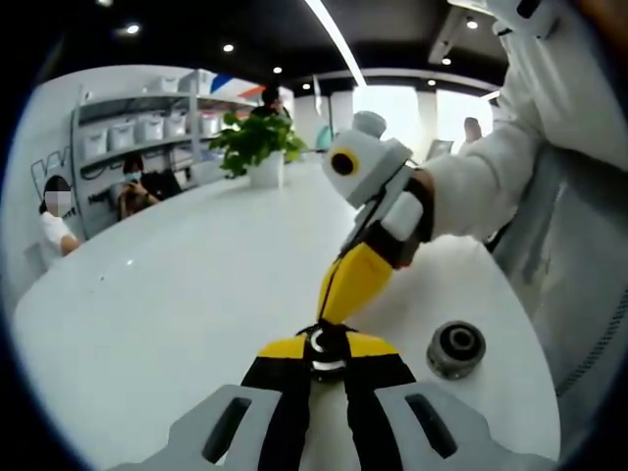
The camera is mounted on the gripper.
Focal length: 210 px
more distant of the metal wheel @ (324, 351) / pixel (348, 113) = pixel (348, 113)
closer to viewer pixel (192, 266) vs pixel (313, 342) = pixel (313, 342)
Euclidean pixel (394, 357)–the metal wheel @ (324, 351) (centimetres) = 5
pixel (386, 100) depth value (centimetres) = 400
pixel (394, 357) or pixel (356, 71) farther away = pixel (356, 71)
